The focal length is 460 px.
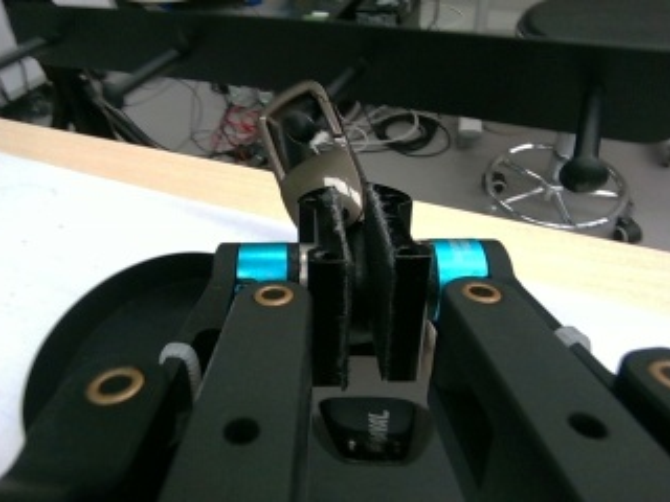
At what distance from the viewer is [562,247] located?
1.142 ft

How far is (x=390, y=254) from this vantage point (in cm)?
8.9

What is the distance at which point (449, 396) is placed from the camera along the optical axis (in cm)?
7.8

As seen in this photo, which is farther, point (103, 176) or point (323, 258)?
point (103, 176)

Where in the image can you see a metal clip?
(321, 157)

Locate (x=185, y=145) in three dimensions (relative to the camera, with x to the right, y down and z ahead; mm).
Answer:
(-565, -399, 1689)

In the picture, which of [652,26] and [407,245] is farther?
[652,26]

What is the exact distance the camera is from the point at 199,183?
42.0 centimetres

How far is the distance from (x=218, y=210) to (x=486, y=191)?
108.8cm

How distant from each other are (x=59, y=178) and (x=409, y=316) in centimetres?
44.6

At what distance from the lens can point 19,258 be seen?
1.168 feet

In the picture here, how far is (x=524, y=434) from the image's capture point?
52 millimetres

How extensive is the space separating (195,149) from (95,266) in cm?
140.9

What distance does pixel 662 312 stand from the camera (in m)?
0.29

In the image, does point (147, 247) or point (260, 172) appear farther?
point (260, 172)

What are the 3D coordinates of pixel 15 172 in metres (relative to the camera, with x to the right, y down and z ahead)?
(-0.322, -0.079, 0.441)

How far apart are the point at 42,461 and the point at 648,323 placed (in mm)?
325

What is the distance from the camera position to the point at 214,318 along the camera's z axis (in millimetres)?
81
